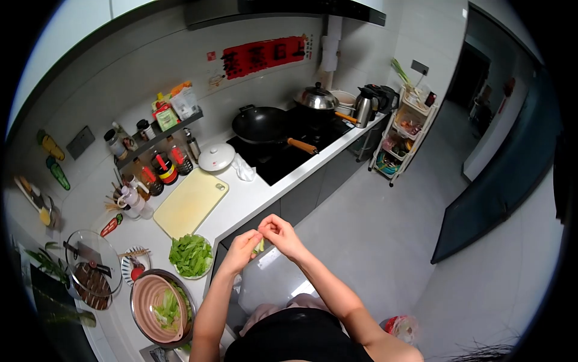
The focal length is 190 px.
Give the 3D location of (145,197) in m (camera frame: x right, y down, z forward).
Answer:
(-0.795, 0.108, 0.835)

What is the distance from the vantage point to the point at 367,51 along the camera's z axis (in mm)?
1069

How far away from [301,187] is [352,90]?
0.972 meters

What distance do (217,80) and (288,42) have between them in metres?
0.529

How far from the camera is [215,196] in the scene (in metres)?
0.844

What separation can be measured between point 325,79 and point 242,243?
4.535 feet

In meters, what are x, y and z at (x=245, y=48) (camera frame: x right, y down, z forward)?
(-0.213, -0.694, 0.803)

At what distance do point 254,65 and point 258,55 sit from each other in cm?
6.4

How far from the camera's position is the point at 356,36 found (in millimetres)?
1003

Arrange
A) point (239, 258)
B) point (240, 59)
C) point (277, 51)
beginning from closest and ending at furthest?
point (239, 258) → point (240, 59) → point (277, 51)

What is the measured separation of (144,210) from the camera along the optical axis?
76.1 cm

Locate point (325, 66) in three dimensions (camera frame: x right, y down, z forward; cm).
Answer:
(30.6, -84.3, 119.2)

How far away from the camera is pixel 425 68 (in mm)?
1099

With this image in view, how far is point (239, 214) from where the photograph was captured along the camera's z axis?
80.1cm

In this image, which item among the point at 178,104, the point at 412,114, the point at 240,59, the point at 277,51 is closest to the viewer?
the point at 178,104

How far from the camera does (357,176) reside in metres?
1.888

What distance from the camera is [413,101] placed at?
121.7 cm

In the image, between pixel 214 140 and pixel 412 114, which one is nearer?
pixel 214 140

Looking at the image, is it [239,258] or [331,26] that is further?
[331,26]

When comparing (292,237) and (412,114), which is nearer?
(292,237)

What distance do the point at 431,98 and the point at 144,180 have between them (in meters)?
2.237

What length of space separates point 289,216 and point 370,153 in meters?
1.265

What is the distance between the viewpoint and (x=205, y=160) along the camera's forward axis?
885 mm
